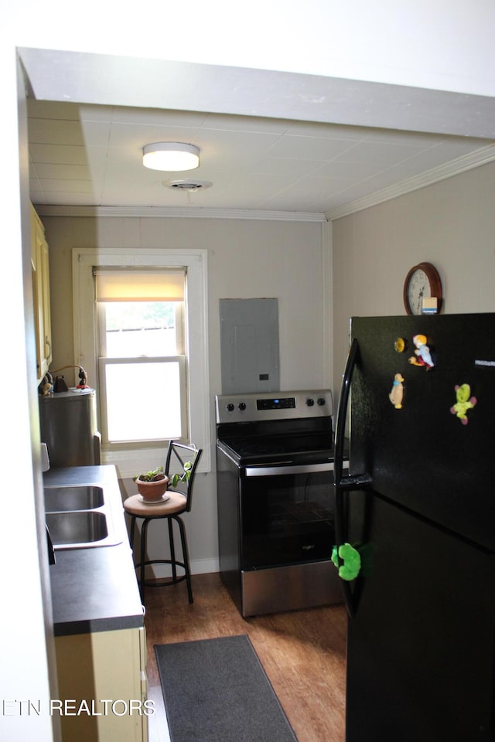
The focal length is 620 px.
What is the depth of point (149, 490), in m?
3.438
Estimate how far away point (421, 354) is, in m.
1.684
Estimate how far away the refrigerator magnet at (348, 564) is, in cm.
198.6
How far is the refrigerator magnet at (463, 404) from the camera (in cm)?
152.6
